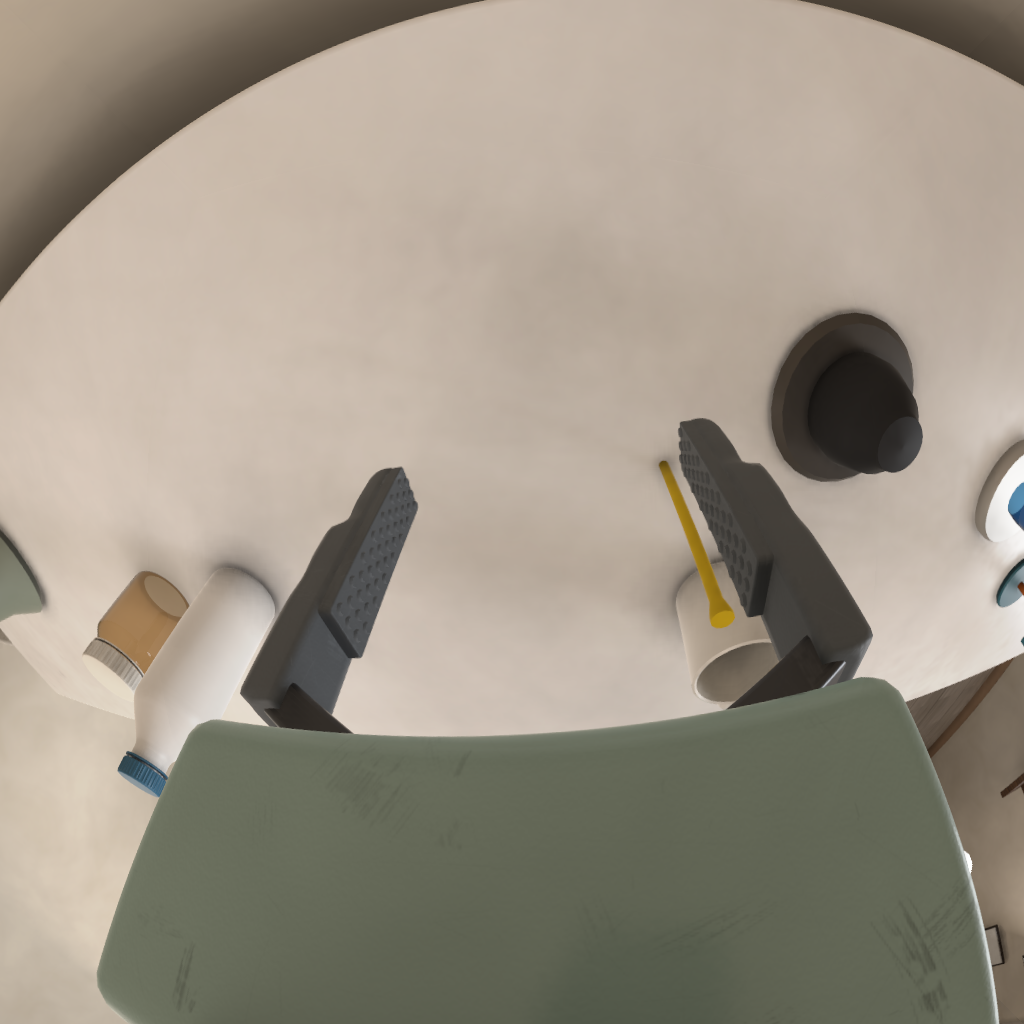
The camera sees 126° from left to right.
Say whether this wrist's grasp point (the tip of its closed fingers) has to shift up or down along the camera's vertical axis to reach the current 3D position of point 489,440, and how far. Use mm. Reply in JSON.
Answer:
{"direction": "up", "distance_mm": 27}

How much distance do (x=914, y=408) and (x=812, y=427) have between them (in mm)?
62

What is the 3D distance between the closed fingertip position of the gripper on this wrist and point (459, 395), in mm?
126

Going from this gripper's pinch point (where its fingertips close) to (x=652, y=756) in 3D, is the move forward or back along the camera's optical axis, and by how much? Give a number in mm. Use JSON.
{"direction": "back", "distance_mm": 98}

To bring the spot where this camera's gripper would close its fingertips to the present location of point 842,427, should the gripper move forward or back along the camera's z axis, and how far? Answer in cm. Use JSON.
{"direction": "forward", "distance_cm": 6.0}

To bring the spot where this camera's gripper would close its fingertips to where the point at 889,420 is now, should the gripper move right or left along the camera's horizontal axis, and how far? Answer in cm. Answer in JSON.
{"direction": "right", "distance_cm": 17.5}

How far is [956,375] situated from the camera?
19.8cm

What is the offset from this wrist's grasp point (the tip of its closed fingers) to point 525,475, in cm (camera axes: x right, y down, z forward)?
(-0.1, -0.8, 13.5)

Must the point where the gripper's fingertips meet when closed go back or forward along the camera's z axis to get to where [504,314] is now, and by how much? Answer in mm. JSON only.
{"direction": "forward", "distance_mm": 83}

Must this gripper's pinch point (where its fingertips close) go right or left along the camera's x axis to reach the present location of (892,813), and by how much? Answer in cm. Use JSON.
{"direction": "right", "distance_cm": 2.3}

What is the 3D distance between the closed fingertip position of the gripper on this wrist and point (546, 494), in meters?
0.14

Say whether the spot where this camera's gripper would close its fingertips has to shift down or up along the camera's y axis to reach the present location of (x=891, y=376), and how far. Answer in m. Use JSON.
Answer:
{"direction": "up", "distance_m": 0.057}

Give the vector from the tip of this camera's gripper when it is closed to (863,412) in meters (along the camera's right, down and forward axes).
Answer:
(0.166, -0.036, 0.048)

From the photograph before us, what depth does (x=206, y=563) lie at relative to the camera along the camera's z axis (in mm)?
336

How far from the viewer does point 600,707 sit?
40.3 centimetres

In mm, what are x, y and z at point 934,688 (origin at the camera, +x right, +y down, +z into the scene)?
(551, 230, 397)

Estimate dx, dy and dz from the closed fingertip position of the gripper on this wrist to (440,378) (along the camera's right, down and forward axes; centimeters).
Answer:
(-4.7, -5.8, 10.5)

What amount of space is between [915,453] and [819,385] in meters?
0.07

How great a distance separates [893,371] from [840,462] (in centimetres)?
6.0

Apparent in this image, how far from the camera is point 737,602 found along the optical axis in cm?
25.8
